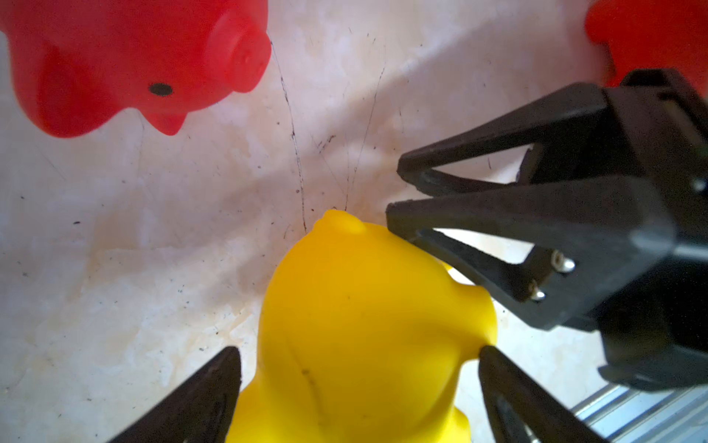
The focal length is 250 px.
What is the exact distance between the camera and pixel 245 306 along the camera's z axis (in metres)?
0.176

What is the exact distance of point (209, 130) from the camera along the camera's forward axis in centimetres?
16.0

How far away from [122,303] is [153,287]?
2.2 cm

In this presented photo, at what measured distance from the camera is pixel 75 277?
16.0 centimetres

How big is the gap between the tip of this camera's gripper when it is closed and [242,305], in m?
0.114

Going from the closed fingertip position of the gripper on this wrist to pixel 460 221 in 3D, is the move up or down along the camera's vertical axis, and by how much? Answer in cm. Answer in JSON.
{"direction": "up", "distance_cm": 5.0}

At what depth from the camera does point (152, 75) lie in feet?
0.305

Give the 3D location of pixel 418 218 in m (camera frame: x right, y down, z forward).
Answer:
(0.026, 0.000, 0.103)

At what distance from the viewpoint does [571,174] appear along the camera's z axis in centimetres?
10.6

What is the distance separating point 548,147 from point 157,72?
154 mm

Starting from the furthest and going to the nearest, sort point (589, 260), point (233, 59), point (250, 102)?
point (250, 102) > point (233, 59) > point (589, 260)

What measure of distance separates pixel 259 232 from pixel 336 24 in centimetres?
13.9

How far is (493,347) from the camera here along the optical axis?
91mm

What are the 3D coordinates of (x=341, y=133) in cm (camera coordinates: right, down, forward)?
(-1.1, -5.5, 17.1)

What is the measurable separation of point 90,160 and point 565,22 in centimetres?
33.5

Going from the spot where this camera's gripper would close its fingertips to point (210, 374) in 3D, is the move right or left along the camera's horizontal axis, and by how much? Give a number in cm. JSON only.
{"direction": "left", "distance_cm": 4.6}

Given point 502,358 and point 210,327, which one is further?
point 210,327

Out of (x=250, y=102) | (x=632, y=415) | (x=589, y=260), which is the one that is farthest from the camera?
(x=632, y=415)

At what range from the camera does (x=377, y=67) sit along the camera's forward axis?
0.554ft

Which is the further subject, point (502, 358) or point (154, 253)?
point (154, 253)

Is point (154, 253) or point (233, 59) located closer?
point (233, 59)

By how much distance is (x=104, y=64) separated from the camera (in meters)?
0.085

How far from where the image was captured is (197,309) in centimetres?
17.2

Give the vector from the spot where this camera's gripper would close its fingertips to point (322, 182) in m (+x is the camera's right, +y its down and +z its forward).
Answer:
(-0.024, -0.074, 0.077)

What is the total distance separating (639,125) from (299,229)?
0.544ft

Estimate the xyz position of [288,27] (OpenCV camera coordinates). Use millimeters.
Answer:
(-44, -115, 159)

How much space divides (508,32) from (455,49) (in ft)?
0.135
